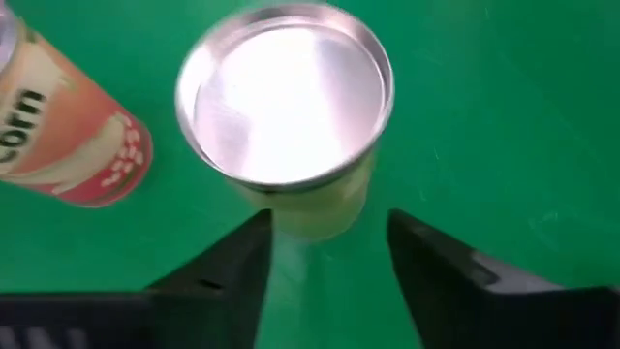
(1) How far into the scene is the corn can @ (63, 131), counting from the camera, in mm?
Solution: The depth is 141 mm.
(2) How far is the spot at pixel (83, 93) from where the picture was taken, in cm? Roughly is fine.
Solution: The spot at pixel (83, 93) sits about 15 cm away.
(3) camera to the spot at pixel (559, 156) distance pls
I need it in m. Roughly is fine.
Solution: Roughly 0.19 m from the viewpoint.
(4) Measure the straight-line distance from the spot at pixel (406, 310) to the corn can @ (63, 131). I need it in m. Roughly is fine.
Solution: I'd say 0.19 m.
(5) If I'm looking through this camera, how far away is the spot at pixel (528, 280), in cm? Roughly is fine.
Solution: Estimated at 6 cm.
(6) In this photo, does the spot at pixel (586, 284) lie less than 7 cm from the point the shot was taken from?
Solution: no
